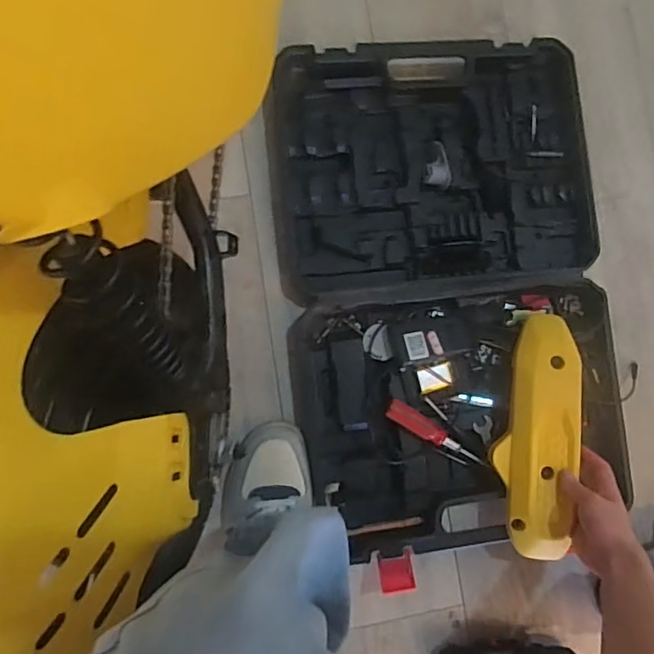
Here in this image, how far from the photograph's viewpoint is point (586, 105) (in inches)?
30.53

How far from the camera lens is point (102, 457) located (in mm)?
402

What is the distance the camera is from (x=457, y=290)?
0.73 m

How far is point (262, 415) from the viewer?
741mm

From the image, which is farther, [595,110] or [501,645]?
[595,110]

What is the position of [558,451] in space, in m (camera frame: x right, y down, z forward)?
(0.283, 0.151, 0.649)

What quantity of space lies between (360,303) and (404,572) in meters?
0.33

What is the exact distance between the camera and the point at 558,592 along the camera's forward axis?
71.2 cm

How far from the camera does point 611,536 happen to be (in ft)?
1.79

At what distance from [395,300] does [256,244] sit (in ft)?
0.65

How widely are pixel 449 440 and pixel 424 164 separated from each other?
37.0 cm

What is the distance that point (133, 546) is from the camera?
43.0cm

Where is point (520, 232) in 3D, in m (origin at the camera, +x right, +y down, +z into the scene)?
(0.274, -0.133, 0.766)

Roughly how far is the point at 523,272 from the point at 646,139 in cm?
28.3

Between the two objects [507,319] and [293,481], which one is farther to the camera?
[507,319]

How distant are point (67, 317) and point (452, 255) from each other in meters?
0.47

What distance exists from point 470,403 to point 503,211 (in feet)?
0.88

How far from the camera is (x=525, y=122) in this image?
759 millimetres

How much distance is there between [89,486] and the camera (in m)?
0.39

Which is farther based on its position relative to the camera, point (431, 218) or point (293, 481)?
point (431, 218)

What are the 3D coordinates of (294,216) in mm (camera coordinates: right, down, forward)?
(-38, -142, 739)
